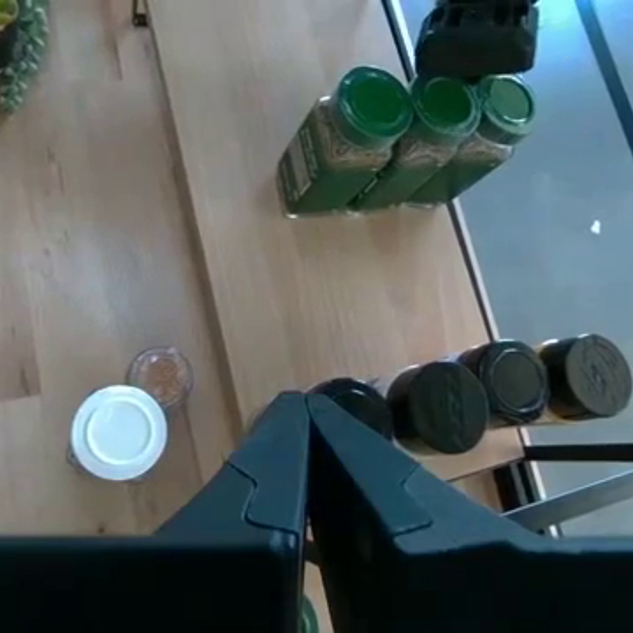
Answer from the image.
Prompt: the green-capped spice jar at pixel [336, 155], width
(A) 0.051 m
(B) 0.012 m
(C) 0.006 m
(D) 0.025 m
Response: A

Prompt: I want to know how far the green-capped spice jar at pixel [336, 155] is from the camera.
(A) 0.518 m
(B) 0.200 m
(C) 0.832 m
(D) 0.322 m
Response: D

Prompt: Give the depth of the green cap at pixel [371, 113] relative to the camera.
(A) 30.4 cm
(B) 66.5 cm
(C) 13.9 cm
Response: A

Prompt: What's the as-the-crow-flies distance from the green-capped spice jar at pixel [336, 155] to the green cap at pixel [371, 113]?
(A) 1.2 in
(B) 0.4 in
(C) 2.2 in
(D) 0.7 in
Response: A

